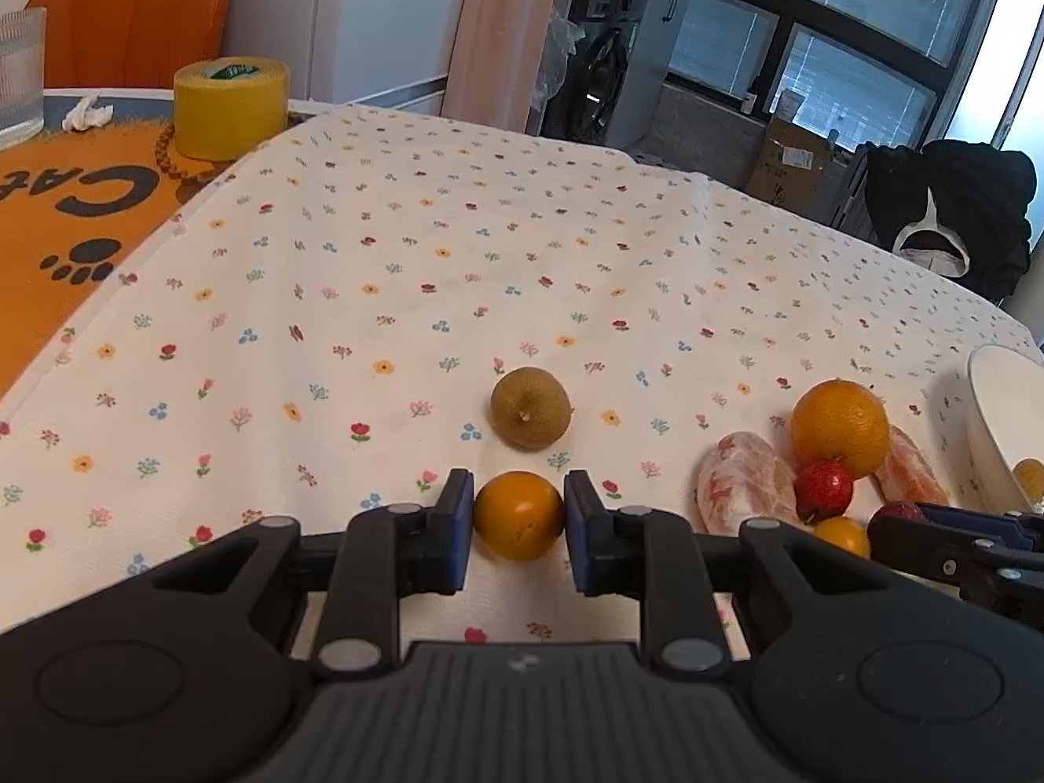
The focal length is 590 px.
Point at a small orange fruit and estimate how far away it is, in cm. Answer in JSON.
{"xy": [518, 513], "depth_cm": 13.9}
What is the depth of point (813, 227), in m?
0.445
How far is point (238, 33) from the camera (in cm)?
77.4
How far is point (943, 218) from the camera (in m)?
0.951
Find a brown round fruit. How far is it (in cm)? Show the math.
Location: (530, 407)
Edge pixels: (501, 378), (556, 440)
Span in the image = √((556 - 501)² + (440 - 378)²) = 83 px
Physical span ≈ 2.8 cm
Distance = focal length · physical span / span in the image = 590 · 2.8 / 83 = 19.9 cm
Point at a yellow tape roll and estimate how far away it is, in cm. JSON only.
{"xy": [230, 108], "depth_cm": 30.4}
